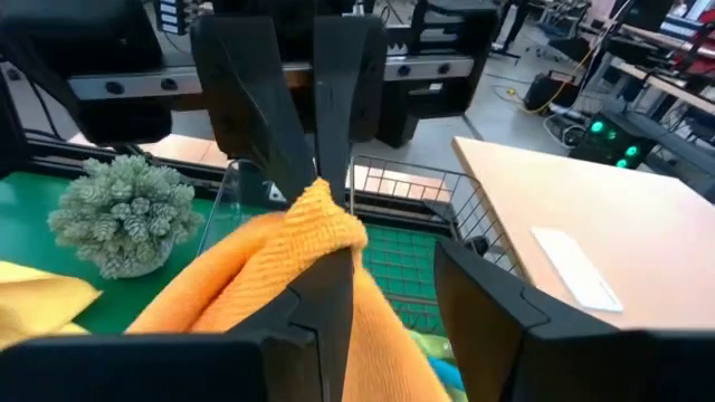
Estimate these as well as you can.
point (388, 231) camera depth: 67 cm
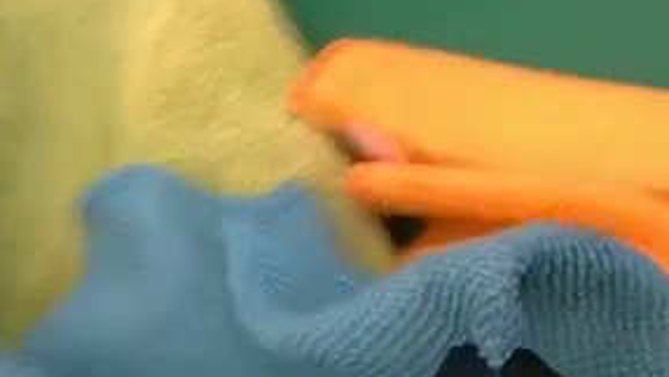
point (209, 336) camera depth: 15 cm
